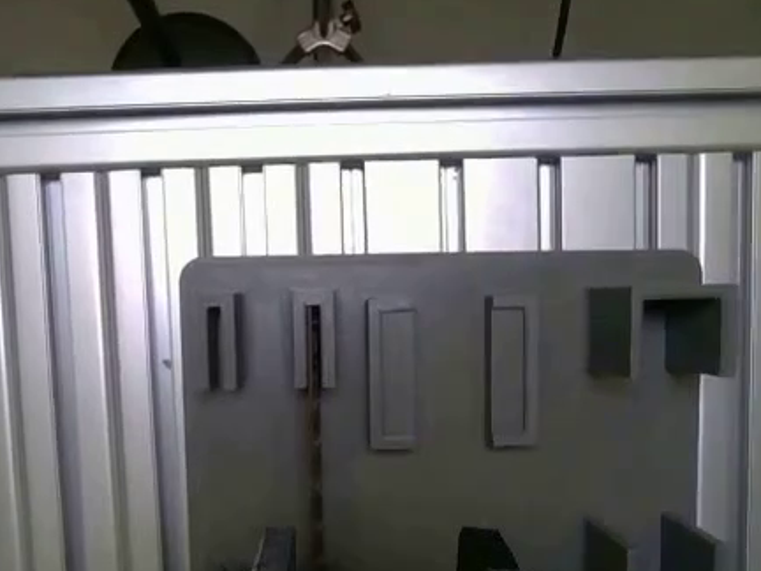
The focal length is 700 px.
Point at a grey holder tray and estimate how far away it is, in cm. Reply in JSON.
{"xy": [511, 392], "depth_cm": 27.0}
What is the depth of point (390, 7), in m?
1.024
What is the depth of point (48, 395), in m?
0.280
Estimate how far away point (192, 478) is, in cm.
27.6
